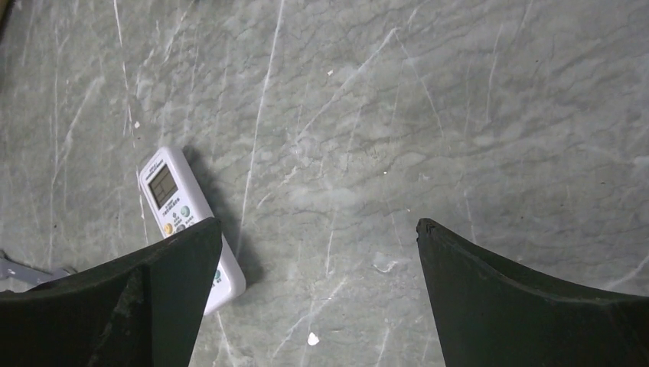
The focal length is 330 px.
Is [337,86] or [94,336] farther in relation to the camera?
[337,86]

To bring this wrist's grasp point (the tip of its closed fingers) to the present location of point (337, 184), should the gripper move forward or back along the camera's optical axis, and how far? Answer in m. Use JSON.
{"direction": "forward", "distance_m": 0.067}

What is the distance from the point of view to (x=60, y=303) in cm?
6.1

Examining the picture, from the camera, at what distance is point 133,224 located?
1.045ft

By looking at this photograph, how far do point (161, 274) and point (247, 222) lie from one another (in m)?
0.158

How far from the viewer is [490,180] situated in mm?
175

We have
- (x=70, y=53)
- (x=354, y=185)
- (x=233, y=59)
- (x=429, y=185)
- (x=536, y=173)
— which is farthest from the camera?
(x=70, y=53)

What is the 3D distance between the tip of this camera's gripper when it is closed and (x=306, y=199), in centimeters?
7.9

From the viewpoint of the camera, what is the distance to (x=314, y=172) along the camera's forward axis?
0.223 m

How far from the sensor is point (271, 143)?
23.8cm

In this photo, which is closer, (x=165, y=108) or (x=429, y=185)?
(x=429, y=185)

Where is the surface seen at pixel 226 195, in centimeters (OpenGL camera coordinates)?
(-8.1, -1.1, -26.1)

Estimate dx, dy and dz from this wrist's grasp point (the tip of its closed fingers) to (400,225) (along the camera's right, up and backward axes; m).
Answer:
(0.048, -0.008, -0.050)

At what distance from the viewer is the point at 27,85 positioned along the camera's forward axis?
39.5 cm

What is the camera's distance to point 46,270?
1.333ft

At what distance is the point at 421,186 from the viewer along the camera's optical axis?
192 mm

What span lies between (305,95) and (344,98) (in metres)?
0.028

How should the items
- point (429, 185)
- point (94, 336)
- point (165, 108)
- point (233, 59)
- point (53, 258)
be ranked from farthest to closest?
1. point (53, 258)
2. point (165, 108)
3. point (233, 59)
4. point (429, 185)
5. point (94, 336)

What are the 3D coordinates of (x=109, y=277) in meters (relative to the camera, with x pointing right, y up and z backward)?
(-0.054, -0.023, -0.080)

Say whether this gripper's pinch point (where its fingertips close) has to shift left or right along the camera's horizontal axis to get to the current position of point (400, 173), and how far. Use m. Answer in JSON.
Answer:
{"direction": "right", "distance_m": 0.047}

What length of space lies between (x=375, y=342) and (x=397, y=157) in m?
0.118

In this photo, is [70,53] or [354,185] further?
[70,53]

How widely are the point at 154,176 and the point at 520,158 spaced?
0.849 feet

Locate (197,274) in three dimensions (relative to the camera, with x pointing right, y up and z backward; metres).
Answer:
(-0.049, -0.034, -0.122)

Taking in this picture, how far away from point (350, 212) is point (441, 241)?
0.337 ft

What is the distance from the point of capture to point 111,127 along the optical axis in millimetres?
324

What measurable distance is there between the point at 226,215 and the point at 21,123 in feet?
1.147
